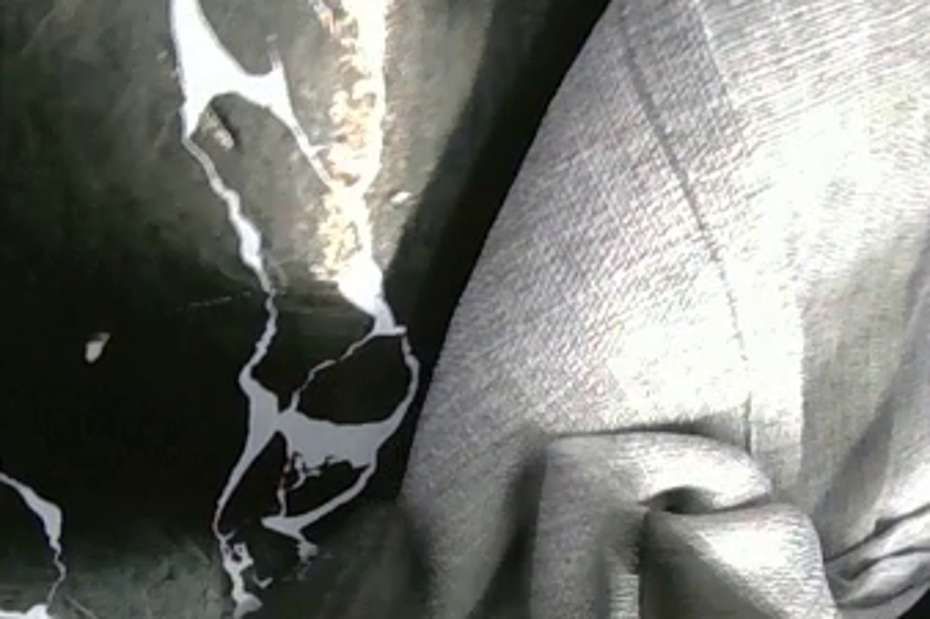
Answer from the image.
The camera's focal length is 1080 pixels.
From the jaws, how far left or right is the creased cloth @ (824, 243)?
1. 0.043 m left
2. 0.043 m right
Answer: 2. 0.043 m right
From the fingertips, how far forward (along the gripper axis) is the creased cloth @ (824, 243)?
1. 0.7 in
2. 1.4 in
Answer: 2. 1.4 in
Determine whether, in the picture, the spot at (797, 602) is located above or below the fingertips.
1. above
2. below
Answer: 2. below
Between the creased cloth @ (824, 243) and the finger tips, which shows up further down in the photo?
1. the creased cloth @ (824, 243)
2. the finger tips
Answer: 2. the finger tips
